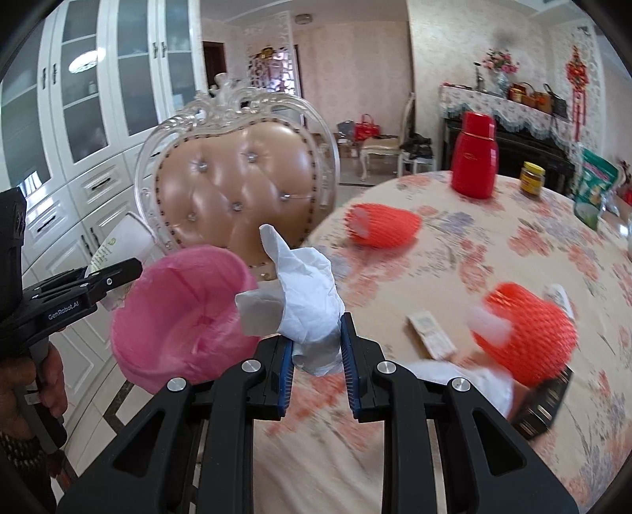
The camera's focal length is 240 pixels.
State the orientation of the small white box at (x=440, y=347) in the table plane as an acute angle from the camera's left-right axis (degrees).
75 deg
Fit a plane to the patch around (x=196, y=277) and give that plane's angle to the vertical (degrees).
1 deg
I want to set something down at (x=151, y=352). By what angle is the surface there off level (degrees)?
86 deg
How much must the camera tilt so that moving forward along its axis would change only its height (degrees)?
53 deg
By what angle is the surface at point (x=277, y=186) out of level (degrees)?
77 deg
